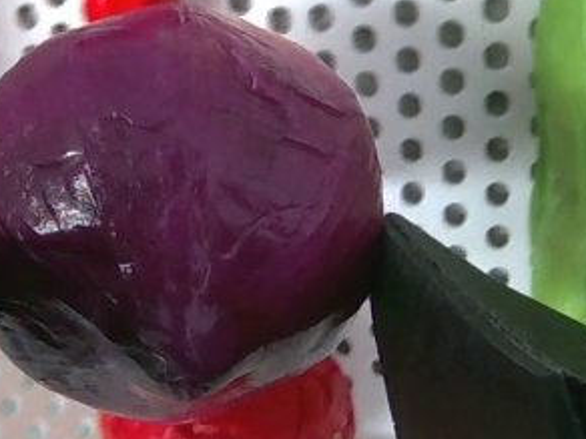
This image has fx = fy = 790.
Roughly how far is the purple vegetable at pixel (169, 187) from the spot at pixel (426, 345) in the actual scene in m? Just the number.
0.042

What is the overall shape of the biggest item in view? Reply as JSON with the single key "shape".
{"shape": "round"}

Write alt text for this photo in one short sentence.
A shiny purple onion-like vegetable sits among red and green items on a white surface dotted with holes, beside a dark gripper finger.

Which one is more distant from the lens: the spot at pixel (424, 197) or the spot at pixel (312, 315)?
spot at pixel (424, 197)

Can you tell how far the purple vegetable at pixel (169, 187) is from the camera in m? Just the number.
0.111

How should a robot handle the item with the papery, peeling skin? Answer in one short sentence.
Grip it gently but firmly around its widest part, since the loose skin could slip or tear.

